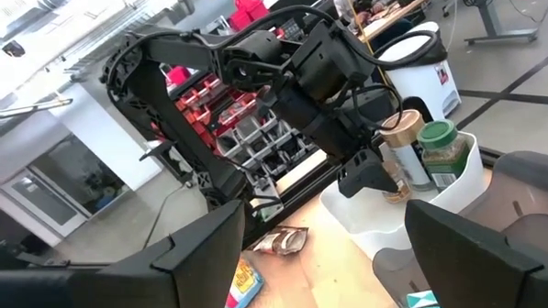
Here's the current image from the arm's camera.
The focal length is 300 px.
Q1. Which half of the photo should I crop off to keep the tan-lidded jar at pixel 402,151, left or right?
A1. Left.

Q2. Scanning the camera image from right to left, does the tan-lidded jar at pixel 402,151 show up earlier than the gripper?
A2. Yes.

